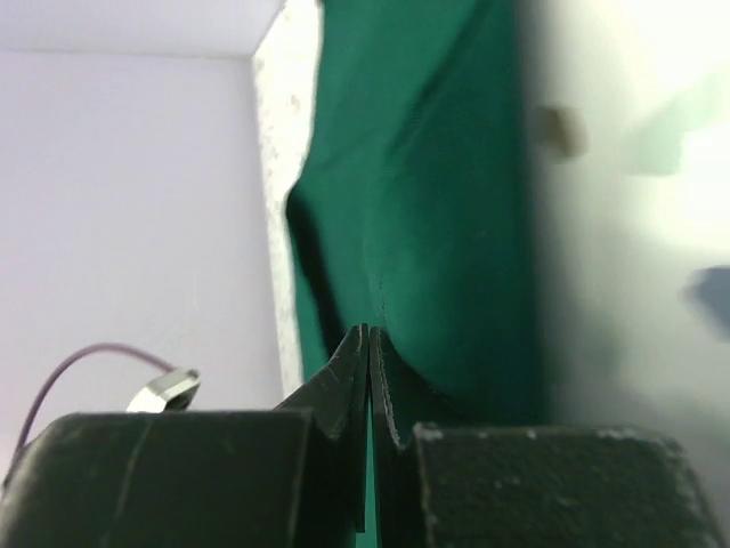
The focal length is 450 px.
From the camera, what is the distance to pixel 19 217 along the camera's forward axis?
1.919ft

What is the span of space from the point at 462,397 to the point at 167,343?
0.68 m

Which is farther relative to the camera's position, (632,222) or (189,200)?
(189,200)

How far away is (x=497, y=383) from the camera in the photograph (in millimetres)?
124

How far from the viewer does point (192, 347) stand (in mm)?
717

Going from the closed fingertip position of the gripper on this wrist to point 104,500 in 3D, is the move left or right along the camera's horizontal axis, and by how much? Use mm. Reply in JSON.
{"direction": "left", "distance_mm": 17}

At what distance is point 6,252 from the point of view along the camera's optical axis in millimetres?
591

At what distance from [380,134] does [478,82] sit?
74 millimetres

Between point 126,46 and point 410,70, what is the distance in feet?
1.71

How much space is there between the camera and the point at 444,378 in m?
0.13

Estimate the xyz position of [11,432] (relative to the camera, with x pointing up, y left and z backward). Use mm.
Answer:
(-226, 542, -663)

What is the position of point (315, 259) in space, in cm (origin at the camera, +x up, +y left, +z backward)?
(1.4, 3.7, -28.7)

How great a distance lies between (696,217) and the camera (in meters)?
0.07

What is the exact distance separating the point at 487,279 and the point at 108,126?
63.8 cm

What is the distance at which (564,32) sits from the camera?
0.301 ft

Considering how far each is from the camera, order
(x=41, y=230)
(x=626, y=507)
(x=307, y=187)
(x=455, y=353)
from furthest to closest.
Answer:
(x=41, y=230) > (x=307, y=187) > (x=455, y=353) > (x=626, y=507)

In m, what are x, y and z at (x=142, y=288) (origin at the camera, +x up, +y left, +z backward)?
(-0.011, 0.346, -0.664)

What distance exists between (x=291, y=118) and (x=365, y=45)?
0.704 ft

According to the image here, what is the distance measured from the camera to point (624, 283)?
8.6cm

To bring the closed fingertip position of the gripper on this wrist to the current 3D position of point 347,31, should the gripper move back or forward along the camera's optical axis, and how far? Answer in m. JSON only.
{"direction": "forward", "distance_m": 0.057}

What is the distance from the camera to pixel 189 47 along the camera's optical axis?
1.752 ft

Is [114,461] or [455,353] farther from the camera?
[455,353]

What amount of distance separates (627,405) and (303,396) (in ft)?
0.21

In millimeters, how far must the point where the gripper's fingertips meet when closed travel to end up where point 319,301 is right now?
135

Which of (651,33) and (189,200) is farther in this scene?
(189,200)

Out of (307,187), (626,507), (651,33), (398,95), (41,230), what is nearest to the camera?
(626,507)

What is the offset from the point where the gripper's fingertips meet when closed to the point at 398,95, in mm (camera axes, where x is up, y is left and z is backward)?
(86, -10, -14)
